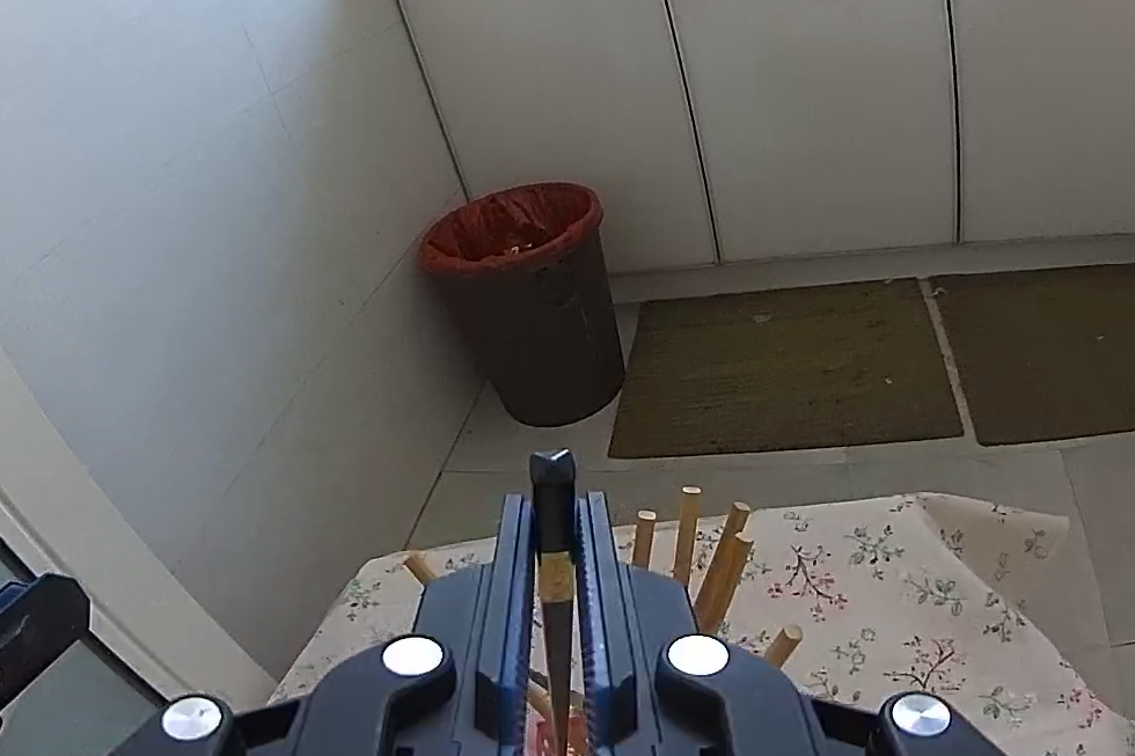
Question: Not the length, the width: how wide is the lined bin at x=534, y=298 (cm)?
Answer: My estimate is 22.7 centimetres.

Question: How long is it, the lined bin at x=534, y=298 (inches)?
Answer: Probably 14.4 inches.

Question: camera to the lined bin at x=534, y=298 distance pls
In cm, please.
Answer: That's 92.9 centimetres.

